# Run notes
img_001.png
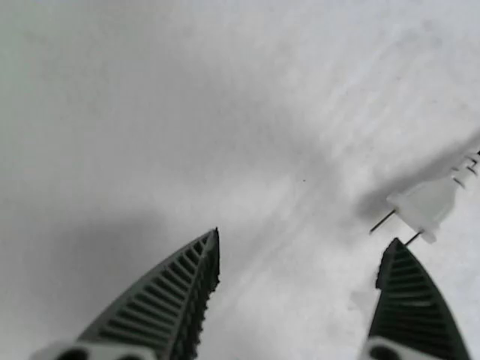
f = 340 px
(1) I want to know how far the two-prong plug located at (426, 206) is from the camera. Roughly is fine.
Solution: 14 cm
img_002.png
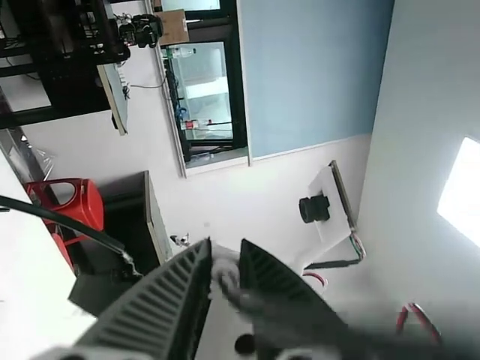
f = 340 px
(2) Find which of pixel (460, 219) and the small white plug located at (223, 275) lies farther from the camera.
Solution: Pixel (460, 219)
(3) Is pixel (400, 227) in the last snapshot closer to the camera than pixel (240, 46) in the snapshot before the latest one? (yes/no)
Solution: No
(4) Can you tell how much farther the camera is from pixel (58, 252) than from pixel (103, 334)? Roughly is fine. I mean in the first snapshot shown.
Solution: 7 cm
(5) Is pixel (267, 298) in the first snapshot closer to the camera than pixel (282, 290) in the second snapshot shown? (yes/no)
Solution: No
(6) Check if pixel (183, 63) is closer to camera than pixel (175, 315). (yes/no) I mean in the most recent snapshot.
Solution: No
